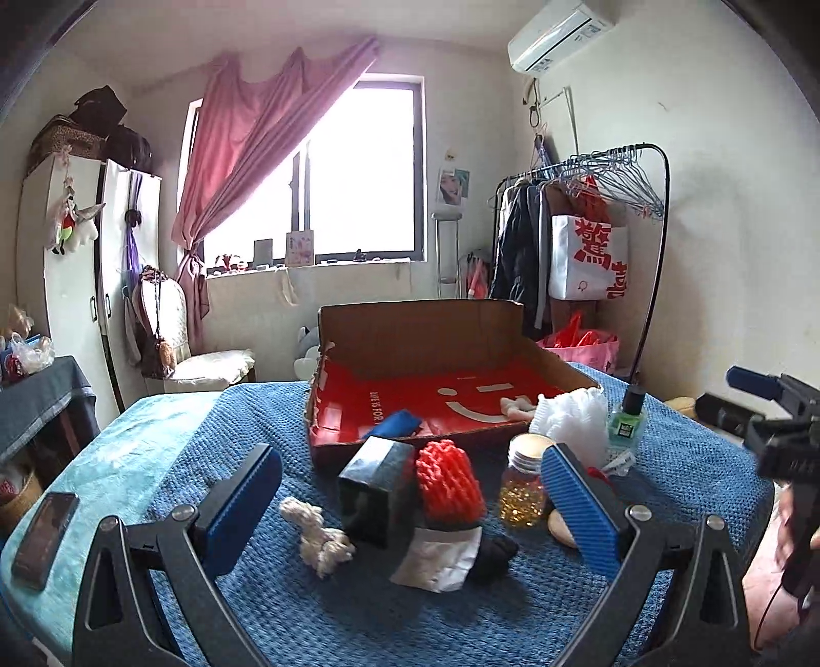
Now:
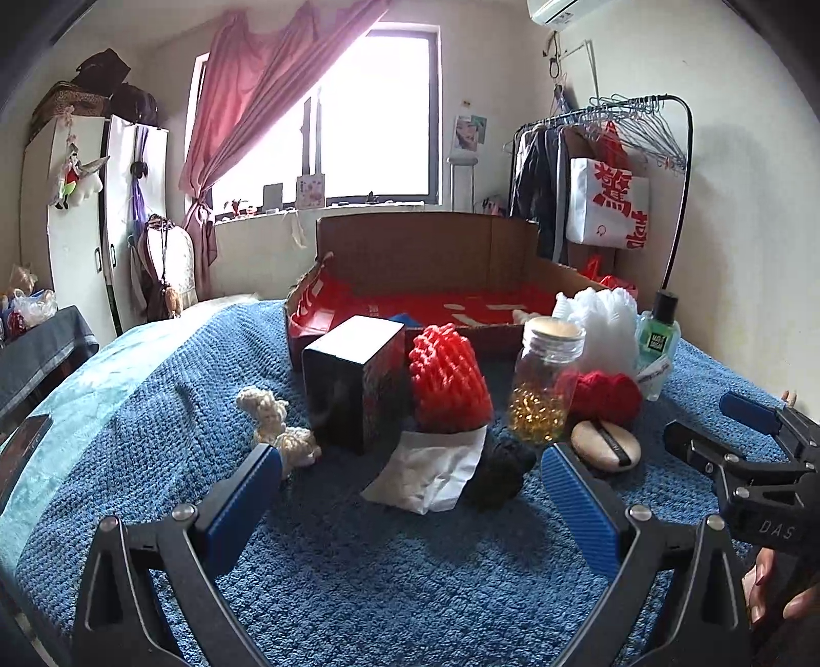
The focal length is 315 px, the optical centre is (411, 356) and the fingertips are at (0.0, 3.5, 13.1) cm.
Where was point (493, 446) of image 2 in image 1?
[486, 543]
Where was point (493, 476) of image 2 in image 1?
[487, 565]
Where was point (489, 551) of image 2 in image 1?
[486, 614]
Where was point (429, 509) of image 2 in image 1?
[443, 590]
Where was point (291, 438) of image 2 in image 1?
[333, 543]
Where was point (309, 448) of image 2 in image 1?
[346, 548]
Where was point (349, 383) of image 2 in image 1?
[369, 493]
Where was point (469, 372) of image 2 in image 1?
[466, 484]
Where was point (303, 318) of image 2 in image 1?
[318, 421]
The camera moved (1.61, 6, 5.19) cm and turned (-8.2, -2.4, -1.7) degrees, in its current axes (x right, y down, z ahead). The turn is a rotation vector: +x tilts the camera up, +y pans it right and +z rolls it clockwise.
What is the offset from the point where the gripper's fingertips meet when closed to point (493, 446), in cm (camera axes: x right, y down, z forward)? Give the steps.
Same point in image 1: (486, 543)
Lens distortion: too large to triangulate
Depth by eye ≈ 15.6 cm
Right of the camera ≈ 4.3 cm
Down from the camera ≈ 4.7 cm
From the fingertips = (right, down, depth) - fingertips = (4.3, 4.7, 15.6) - (0.0, 3.5, 13.1) = (4.3, 1.2, 2.5) cm
Would the fingertips close on that exact spot? no
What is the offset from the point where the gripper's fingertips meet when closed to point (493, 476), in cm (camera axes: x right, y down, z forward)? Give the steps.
Same point in image 1: (487, 565)
Lens distortion: too large to triangulate
Depth by eye ≈ 14.4 cm
Right of the camera ≈ 4.1 cm
Down from the camera ≈ 5.9 cm
From the fingertips = (right, down, depth) - fingertips = (4.1, 5.9, 14.4) - (0.0, 3.5, 13.1) = (4.1, 2.4, 1.3) cm
Would the fingertips close on that exact spot? no
